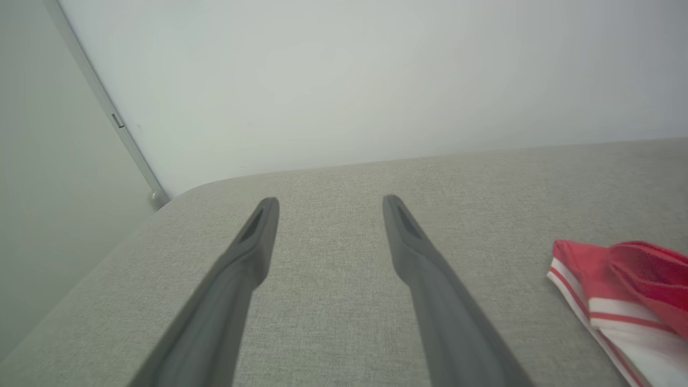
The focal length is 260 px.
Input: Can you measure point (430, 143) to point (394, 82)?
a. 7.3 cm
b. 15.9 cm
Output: b. 15.9 cm
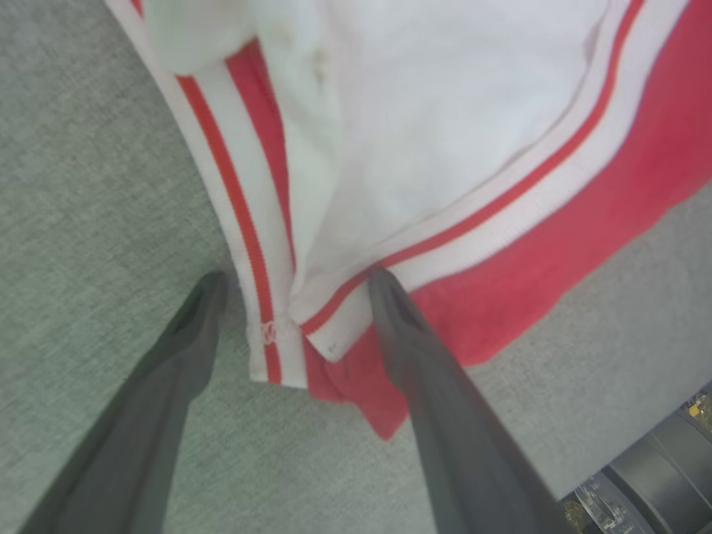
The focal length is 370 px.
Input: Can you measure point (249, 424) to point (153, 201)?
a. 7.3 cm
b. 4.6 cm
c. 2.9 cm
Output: a. 7.3 cm
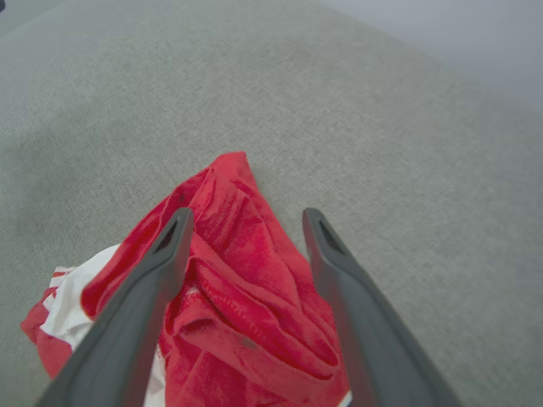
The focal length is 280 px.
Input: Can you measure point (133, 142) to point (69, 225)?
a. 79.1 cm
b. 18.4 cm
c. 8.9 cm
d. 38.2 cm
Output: c. 8.9 cm
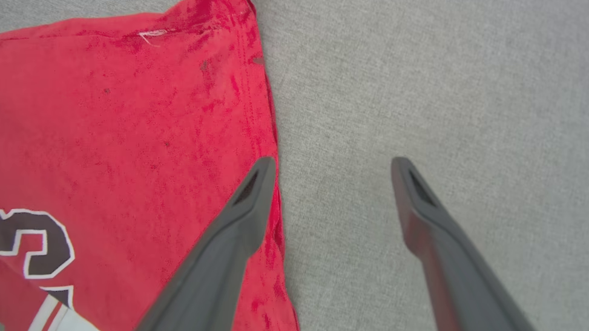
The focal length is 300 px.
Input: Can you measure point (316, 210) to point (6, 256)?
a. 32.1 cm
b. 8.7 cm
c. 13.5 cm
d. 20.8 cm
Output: d. 20.8 cm
